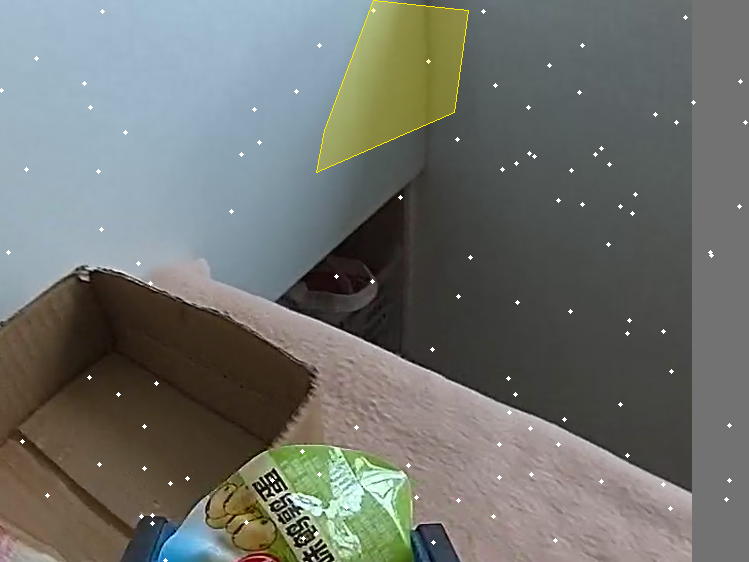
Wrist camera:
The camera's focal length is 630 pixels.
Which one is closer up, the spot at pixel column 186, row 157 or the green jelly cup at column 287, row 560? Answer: green jelly cup at column 287, row 560
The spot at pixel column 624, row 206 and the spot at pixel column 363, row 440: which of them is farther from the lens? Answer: spot at pixel column 624, row 206
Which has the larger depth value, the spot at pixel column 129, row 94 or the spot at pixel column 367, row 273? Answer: spot at pixel column 367, row 273
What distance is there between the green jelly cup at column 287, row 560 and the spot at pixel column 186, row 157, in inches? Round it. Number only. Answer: 15
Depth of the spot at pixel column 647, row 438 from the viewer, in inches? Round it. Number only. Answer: 30
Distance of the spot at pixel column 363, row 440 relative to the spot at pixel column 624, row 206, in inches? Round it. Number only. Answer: 19
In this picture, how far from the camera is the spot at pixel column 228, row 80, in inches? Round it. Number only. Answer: 18
